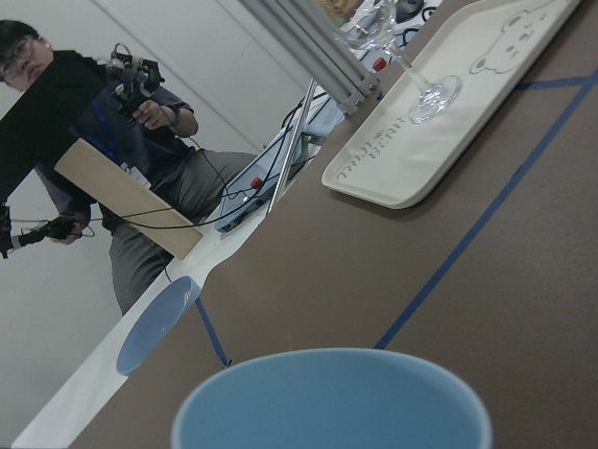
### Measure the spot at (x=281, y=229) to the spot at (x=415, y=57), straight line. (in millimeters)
Roughly 314 millimeters

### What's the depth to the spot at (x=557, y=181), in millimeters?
Roughly 351 millimeters

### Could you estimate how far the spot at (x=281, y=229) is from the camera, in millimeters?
Roughly 665 millimeters

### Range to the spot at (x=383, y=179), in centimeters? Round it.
Roughly 54 centimeters

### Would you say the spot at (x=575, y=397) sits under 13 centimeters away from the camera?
No

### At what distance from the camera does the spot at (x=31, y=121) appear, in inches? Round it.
Roughly 45 inches

